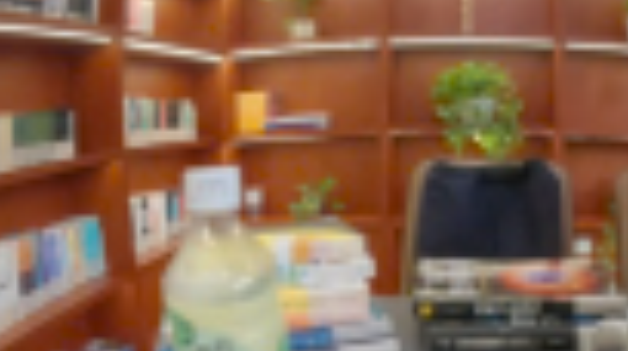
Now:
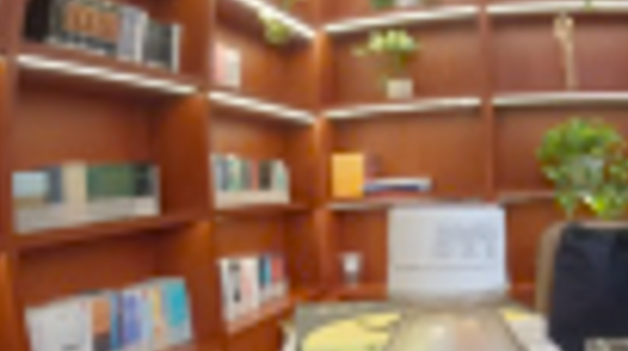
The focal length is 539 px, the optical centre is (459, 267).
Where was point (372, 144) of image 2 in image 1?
[275, 83]
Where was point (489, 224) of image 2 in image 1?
[233, 180]
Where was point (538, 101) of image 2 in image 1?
[435, 44]
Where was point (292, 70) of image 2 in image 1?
[202, 14]
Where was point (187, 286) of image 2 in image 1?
[101, 223]
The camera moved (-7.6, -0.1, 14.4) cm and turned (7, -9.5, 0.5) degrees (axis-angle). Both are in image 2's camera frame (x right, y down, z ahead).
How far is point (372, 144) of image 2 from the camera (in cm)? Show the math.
Same point in image 1: (275, 83)
Lens distortion: too large to triangulate
Depth ≈ 263.8 cm
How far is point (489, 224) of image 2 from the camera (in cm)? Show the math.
Same point in image 1: (233, 180)
Lens distortion: too large to triangulate
Depth ≈ 12.1 cm
